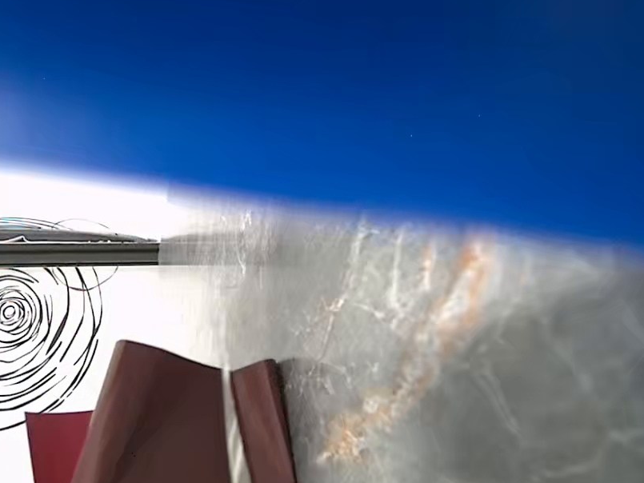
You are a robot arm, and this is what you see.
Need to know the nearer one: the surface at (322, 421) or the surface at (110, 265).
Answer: the surface at (322, 421)
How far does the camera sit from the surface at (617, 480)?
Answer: About 6.7 cm.
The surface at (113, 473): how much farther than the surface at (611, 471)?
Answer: 7.3 cm.
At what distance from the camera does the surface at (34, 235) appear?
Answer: That's 84.3 cm.
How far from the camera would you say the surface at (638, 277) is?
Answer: About 6.6 cm from the camera.
